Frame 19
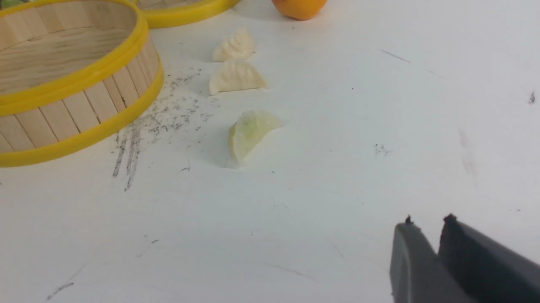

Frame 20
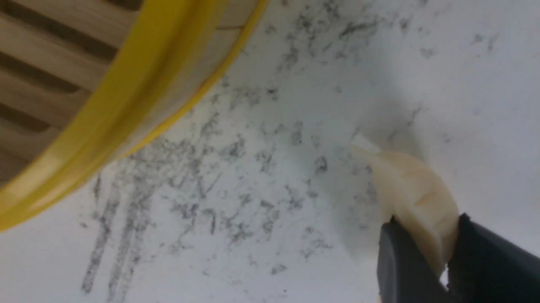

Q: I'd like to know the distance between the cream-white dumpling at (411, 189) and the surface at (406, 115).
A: 1.0 in
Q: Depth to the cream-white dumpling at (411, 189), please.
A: 4.6 in
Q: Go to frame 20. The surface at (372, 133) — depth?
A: 5.0 in
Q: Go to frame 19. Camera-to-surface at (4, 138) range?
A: 12.6 in
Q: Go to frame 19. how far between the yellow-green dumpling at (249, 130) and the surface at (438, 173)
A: 5.9 in
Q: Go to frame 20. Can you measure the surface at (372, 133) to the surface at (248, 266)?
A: 2.7 in
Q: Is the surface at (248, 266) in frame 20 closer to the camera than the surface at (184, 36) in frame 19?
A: yes
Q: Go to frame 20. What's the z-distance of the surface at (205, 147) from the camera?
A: 5.3 in
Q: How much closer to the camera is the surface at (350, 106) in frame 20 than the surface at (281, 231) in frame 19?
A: 5.2 in
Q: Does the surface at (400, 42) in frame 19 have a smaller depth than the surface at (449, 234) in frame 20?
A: no
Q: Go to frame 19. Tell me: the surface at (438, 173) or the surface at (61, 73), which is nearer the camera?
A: the surface at (438, 173)
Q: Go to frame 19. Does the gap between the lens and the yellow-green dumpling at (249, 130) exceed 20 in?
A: no
